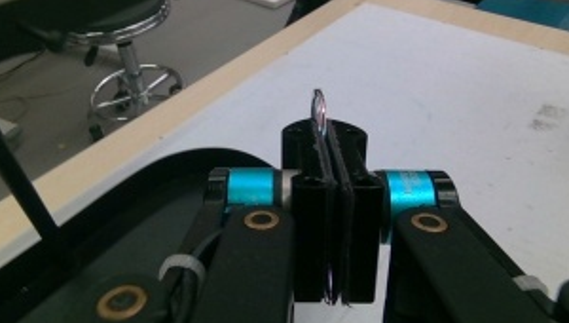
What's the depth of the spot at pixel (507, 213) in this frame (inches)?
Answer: 13.0 in
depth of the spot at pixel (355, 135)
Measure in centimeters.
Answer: 10.6 cm
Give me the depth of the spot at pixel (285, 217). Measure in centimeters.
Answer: 7.4 cm
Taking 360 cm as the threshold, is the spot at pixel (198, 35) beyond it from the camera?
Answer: nope
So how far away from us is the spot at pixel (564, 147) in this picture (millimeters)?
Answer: 382 mm
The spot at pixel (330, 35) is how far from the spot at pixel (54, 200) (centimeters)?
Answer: 38.5 cm
